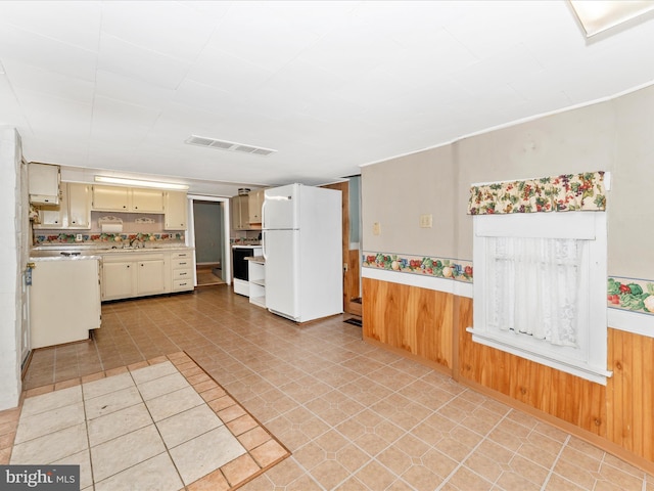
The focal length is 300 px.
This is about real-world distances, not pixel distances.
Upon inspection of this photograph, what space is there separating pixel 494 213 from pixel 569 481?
5.53 ft

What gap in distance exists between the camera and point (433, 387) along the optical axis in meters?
2.58

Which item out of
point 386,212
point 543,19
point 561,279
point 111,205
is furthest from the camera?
point 111,205

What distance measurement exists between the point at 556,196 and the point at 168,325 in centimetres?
461

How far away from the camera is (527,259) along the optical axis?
219 cm

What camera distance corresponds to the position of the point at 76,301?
3543 mm

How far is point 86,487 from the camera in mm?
1562

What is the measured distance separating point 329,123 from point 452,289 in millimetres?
1806

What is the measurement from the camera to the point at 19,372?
2391mm

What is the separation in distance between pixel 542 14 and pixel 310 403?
2.59m

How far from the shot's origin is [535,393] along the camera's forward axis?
85.0 inches

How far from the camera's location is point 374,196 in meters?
3.52

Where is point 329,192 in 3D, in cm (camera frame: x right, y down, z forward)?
(4, -79, 450)

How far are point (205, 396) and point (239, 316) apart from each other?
2.28m

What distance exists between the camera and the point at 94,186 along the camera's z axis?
5.40 meters

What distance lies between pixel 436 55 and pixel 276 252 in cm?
346

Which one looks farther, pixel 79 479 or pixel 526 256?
pixel 526 256

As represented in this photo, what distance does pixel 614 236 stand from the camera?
1.80m

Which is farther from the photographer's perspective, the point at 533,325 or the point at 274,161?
the point at 274,161

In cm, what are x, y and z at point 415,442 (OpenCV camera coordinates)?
(56, 125, 190)

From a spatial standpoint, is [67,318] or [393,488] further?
[67,318]

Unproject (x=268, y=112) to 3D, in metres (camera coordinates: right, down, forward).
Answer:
(-0.40, -0.91, 2.04)

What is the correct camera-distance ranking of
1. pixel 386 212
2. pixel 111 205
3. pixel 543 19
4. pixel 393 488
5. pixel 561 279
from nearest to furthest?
1. pixel 543 19
2. pixel 393 488
3. pixel 561 279
4. pixel 386 212
5. pixel 111 205
